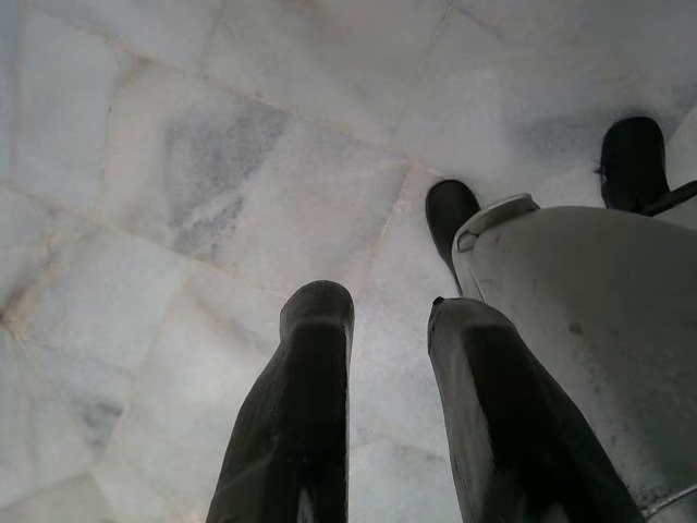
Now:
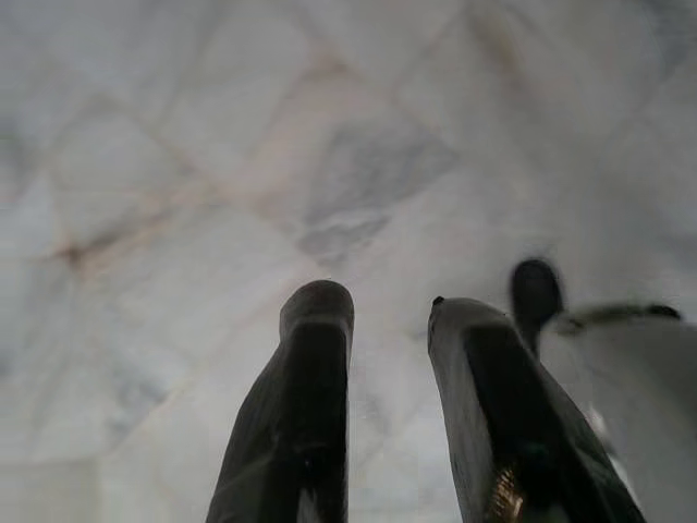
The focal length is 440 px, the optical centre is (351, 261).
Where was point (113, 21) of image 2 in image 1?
out of view
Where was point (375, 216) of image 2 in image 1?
[231, 198]
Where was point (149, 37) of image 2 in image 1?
out of view
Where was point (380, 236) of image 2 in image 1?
[243, 216]
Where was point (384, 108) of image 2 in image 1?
[201, 88]
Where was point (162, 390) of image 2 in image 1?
[117, 405]
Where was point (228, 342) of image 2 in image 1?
[149, 351]
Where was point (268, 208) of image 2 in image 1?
[135, 222]
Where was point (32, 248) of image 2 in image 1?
out of view
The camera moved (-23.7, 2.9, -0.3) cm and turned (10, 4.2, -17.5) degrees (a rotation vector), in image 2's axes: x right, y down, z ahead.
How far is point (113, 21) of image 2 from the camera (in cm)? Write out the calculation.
Same point in image 1: out of view, so can't triangulate
Depth by eye: about 84.3 cm
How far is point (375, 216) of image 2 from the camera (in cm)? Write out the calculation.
Same point in image 1: (231, 198)
Lens distortion: small
Without the rotation = (231, 198) rotated by (-10, -4.2, 17.5) degrees = (212, 235)
Shift in x = 212 - 375 = -163 px
Pixels from centre = 212 - 351 = -139 px
Depth = (focal length * move right - pixels from centre * move ahead) / shift = (440 * (-23.7) - (-139) * (-0.3)) / (-163) = (-10428 - 41.7) / (-163) = -10469.7 / (-163) = 64.2 cm
